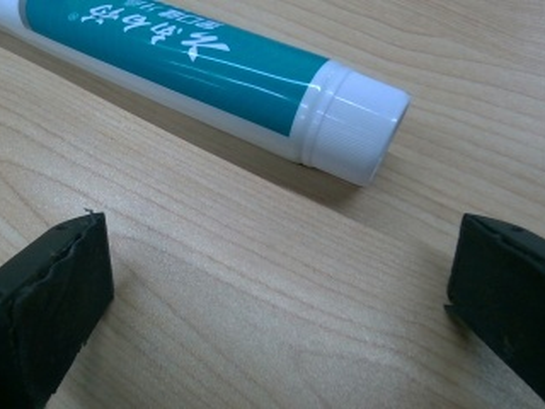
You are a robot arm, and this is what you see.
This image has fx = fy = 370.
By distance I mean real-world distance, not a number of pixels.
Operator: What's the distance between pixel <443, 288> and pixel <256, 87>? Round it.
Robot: 7 centimeters
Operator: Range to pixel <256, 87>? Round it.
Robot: 10 centimeters
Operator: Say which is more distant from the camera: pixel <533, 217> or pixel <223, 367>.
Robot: pixel <533, 217>
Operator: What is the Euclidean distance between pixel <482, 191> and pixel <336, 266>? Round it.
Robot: 5 centimeters
